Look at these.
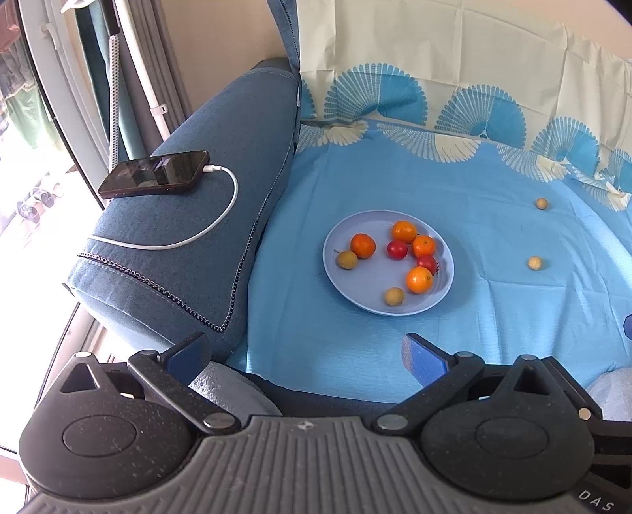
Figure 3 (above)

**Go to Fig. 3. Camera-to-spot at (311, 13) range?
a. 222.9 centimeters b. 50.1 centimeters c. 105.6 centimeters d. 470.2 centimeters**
b. 50.1 centimeters

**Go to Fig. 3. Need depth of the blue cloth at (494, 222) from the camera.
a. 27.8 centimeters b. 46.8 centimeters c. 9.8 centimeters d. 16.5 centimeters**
b. 46.8 centimeters

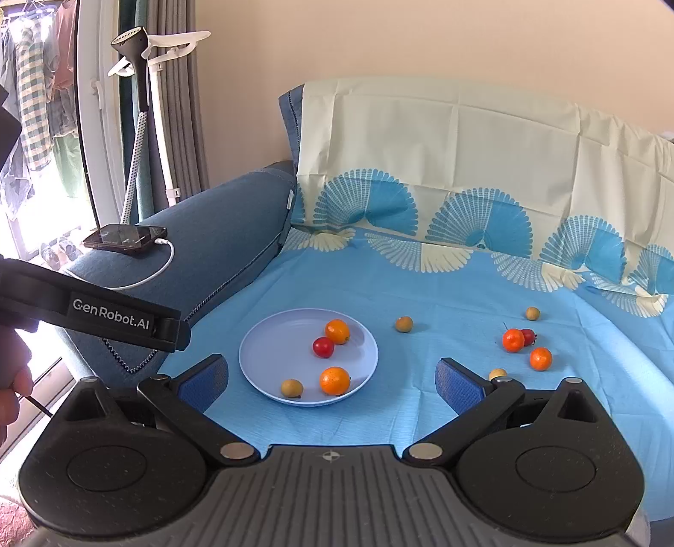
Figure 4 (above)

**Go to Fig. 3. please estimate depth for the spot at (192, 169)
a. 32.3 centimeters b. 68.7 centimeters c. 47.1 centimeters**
a. 32.3 centimeters

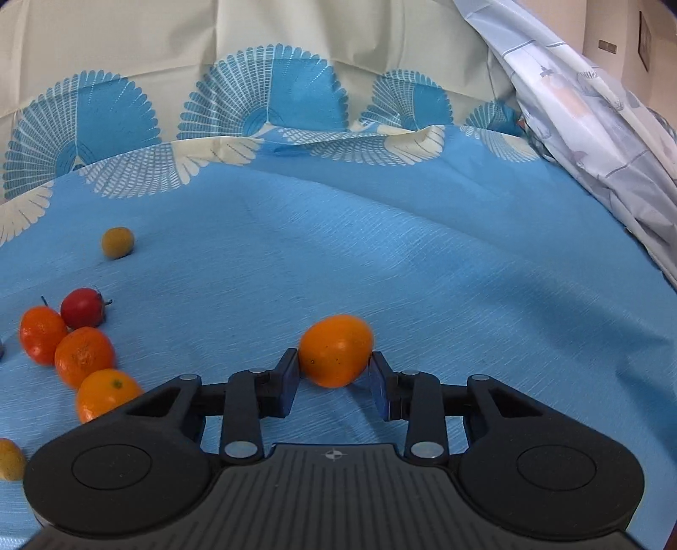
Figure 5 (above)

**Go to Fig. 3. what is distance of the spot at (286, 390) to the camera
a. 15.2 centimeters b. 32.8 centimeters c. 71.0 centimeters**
b. 32.8 centimeters

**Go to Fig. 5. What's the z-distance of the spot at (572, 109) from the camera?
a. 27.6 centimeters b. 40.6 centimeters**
b. 40.6 centimeters

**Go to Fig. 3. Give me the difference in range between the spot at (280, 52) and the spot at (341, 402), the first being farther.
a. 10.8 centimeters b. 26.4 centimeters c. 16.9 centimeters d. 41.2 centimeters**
d. 41.2 centimeters

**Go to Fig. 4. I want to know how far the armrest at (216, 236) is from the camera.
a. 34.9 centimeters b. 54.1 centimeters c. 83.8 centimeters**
b. 54.1 centimeters

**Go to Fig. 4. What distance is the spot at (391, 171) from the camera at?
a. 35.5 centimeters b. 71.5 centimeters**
b. 71.5 centimeters

